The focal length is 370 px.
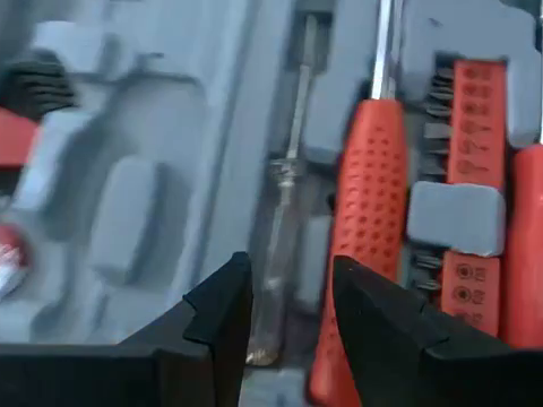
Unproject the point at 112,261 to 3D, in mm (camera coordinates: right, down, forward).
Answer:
(-61, 22, 137)

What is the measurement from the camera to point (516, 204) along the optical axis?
128mm

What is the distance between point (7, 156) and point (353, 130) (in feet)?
0.463

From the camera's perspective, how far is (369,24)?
0.148m

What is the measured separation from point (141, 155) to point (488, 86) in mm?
138

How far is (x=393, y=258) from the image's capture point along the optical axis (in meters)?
0.122

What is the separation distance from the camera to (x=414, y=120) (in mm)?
141

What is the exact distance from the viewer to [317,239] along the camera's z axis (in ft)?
0.433

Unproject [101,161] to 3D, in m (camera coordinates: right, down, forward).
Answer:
(-0.070, -0.017, 0.148)

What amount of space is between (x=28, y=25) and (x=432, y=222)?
0.200 m

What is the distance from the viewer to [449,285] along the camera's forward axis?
0.396 ft

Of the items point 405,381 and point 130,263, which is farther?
point 130,263

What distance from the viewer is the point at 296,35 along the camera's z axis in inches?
5.96

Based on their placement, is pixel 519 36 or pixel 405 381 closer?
pixel 405 381

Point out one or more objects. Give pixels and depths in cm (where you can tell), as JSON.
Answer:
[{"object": "clear-handled screwdriver", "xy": [283, 254]}, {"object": "red-handled screwdriver", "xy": [367, 215], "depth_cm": 12.5}]

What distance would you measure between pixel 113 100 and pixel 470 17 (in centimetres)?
14.8

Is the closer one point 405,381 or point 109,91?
point 405,381

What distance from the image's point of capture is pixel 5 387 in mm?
36
